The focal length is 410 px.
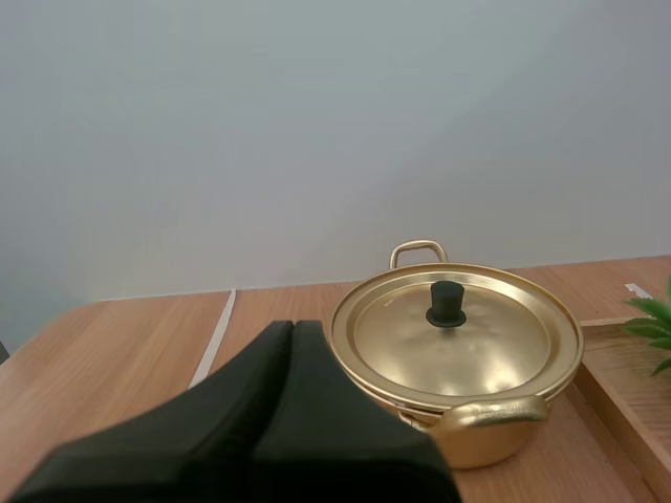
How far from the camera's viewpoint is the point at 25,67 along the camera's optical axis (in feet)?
1.343

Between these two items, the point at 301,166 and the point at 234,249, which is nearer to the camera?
the point at 301,166

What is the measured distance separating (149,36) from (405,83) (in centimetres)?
25.9

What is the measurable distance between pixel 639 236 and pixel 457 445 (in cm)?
40.2

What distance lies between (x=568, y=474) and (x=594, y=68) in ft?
1.250

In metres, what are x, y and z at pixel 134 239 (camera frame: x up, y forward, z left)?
(0.013, 0.491, 0.252)

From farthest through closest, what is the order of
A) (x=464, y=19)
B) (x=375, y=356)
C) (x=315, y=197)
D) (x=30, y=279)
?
(x=30, y=279) → (x=315, y=197) → (x=464, y=19) → (x=375, y=356)

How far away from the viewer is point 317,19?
1.290ft

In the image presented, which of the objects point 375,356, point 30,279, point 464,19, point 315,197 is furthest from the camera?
point 30,279

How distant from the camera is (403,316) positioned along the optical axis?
30.4 centimetres

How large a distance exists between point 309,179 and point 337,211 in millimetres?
48

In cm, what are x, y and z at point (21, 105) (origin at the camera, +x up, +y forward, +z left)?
(15.3, 42.5, 33.8)

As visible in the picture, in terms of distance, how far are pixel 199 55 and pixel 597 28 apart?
0.394 m

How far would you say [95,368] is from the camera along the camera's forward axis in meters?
0.399

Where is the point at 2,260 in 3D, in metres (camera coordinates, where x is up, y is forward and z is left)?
(-0.013, 0.502, 0.424)

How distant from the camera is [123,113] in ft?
1.408

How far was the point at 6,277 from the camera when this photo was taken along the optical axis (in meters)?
0.513

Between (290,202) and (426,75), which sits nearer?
(426,75)

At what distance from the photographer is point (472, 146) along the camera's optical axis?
1.459 ft

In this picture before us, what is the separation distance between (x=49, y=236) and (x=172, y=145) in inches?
7.89

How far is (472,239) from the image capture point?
19.32 inches

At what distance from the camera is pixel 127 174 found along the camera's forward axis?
0.457 m
